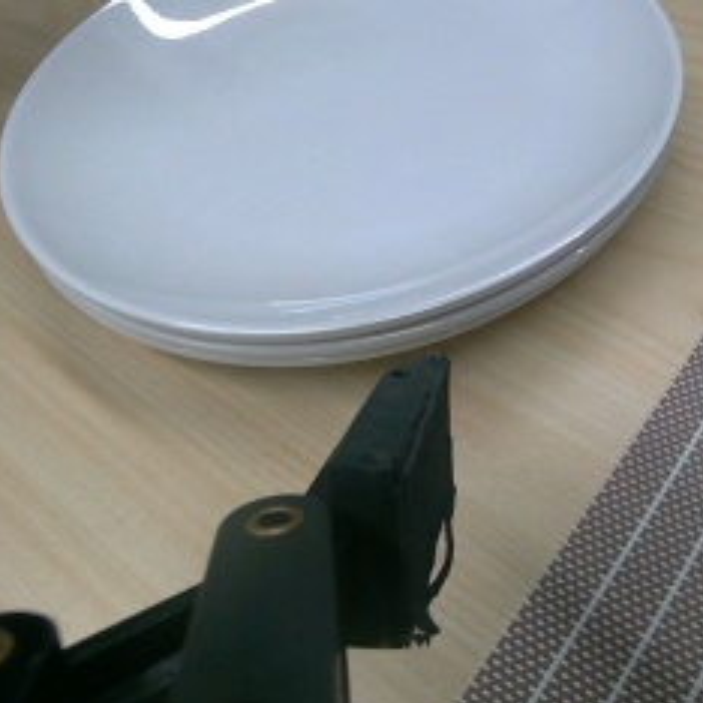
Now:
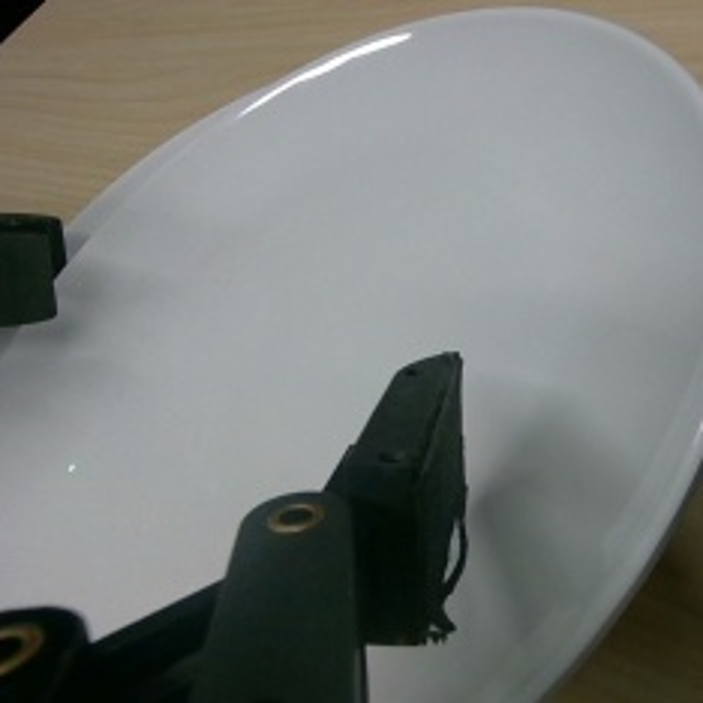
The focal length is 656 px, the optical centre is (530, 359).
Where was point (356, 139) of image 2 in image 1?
out of view
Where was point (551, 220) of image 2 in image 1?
[616, 93]
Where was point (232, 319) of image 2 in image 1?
[330, 95]
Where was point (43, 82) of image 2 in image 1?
out of view
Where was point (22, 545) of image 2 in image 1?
[122, 197]
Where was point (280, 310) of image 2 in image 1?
[374, 100]
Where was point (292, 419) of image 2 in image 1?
[372, 176]
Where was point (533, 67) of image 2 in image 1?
out of view
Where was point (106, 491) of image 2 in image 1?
[199, 183]
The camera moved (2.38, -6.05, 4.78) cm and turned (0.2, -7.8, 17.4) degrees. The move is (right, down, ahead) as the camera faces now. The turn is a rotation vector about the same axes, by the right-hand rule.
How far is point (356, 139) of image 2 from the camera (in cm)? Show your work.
Match in image 1: out of view, so can't triangulate
Depth ≈ 19.9 cm
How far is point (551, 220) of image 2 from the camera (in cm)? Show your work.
Match in image 1: (616, 93)
Lens distortion: small
Without the rotation = (616, 93) rotated by (-0.2, 7.8, -17.4) degrees = (622, 63)
Disparity in y = 63 - 220 = -157 px
Pixels from centre = 63 - 359 = -296 px
Depth = (focal length × move down - pixels from centre × move ahead) / disparity = (656 × (-6.05) - (-296) × 4.78) / (-157) = (-3968.8 - (-1414.88)) / (-157) = -2553.92 / (-157) = 16.3 cm
